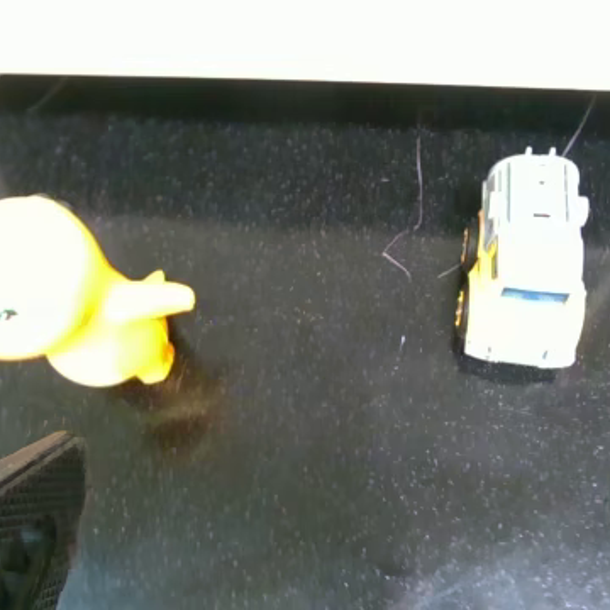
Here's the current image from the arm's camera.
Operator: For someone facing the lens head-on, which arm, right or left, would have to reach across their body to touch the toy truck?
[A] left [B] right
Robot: [B]
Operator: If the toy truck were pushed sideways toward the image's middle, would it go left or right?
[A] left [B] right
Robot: [A]
